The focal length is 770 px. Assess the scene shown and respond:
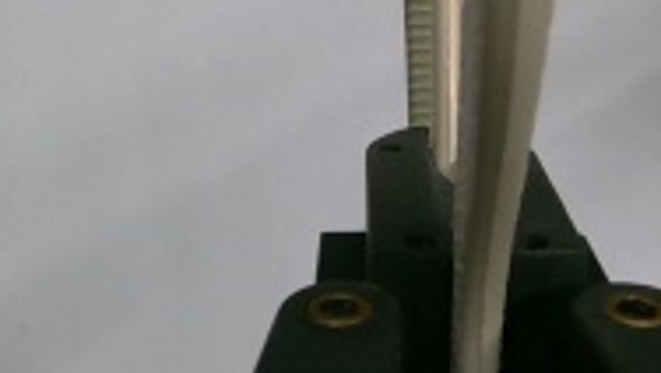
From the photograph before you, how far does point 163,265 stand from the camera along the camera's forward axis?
0.915ft

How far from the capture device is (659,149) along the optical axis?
1.076 feet

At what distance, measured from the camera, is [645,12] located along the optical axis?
13.98 inches

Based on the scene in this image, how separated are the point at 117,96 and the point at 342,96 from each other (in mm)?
87

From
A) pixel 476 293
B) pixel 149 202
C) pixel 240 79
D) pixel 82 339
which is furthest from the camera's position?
pixel 240 79

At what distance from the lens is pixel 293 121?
0.308 metres

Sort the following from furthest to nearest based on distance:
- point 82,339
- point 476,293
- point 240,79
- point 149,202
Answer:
point 240,79 > point 149,202 > point 82,339 > point 476,293

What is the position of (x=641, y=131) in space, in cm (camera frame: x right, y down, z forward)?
(13.9, -2.4, 33.0)

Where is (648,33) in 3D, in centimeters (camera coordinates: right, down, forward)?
(15.1, -7.3, 35.1)

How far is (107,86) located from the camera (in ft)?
0.991

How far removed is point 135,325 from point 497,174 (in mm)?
231

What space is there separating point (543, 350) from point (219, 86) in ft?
0.797

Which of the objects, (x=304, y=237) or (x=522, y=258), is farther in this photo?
(x=304, y=237)

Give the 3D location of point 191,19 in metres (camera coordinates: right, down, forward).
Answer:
(-0.056, -0.068, 0.318)

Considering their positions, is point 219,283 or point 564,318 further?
point 219,283

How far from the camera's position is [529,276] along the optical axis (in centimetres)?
8.5

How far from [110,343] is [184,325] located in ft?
0.082

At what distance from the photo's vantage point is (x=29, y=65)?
0.301 m

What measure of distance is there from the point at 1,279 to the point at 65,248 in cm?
2.2

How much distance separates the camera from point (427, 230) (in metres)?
0.094

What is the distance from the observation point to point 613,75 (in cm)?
33.9

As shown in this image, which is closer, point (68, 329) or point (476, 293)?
point (476, 293)
